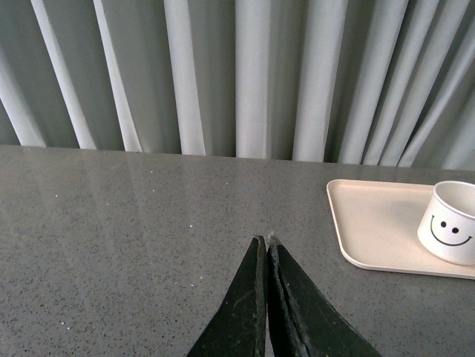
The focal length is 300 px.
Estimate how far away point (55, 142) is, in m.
0.741
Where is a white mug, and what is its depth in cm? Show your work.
Location: (446, 232)
Endpoints: (446, 181), (446, 259)
Size in the image = 259 − 181 = 78 px
True size ≈ 11.0 cm
Depth = focal length × true size / size in the image = 300 × 11.0 / 78 = 42.3 cm
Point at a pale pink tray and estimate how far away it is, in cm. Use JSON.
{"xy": [376, 215], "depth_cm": 50.2}
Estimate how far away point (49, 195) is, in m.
0.544
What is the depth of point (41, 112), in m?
0.693
